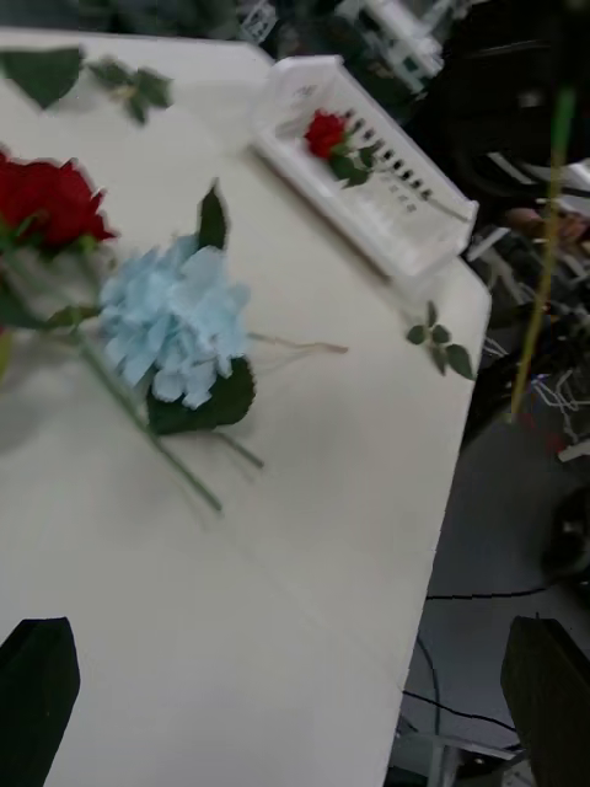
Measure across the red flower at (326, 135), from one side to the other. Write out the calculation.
True size ~ 5.8 cm
Opposite edges: (308, 127), (341, 142)
Size in pixels = sqrt((341 - 308)**2 + (142 - 127)**2) = 36 px
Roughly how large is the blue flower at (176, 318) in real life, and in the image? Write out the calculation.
True size ~ 12.0 cm
Opposite edges: (124, 376), (226, 264)
Size in pixels = sqrt((226 - 124)**2 + (376 - 264)**2) = 151 px
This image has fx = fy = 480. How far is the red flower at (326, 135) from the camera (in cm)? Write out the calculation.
Depth = focal length * true size / size in pixels = 480 * 5.8 / 36 = 77.3 cm
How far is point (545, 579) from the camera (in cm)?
198.7
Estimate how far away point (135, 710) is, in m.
0.276
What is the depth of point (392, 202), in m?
0.905
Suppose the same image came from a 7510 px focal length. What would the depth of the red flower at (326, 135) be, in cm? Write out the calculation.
Depth = focal length * true size / size in pixels = 7510 * 5.8 / 36 = 1209.9 cm
